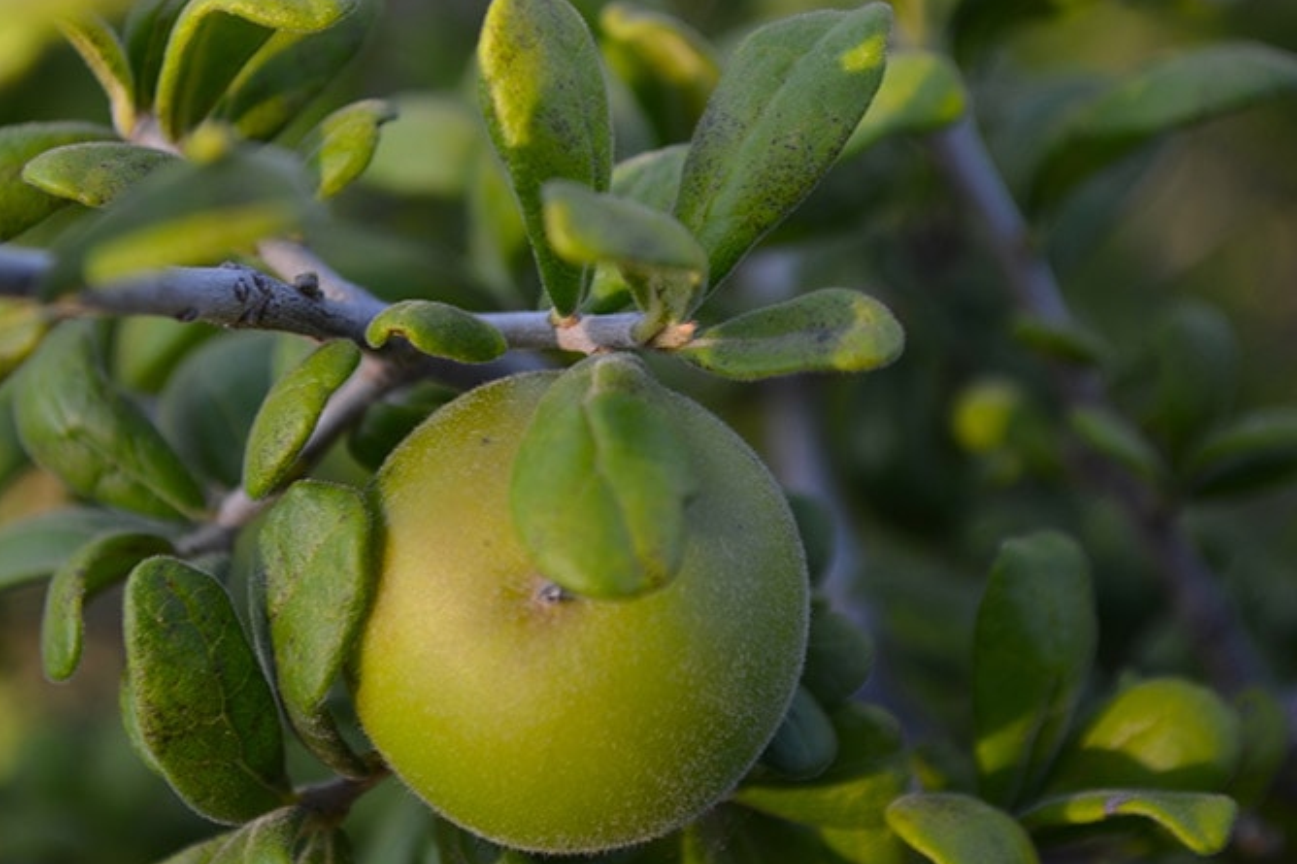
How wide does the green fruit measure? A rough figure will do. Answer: 22 millimeters
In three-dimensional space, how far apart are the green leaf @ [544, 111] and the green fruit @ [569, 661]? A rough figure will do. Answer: 31 millimeters
